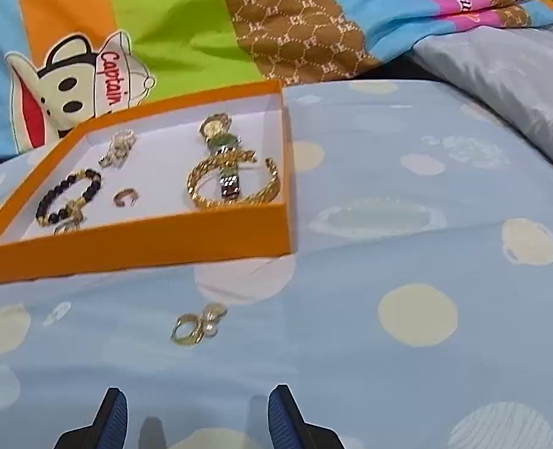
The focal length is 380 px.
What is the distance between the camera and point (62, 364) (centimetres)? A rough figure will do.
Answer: 15 cm, roughly.
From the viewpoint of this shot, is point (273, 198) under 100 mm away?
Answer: nope
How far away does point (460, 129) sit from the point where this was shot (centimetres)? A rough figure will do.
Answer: About 28 cm.
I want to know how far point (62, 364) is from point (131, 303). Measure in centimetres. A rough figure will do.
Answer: Just about 5 cm.
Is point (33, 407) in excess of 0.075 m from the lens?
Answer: yep
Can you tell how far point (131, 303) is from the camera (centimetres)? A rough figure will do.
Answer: Somewhere near 17 cm.
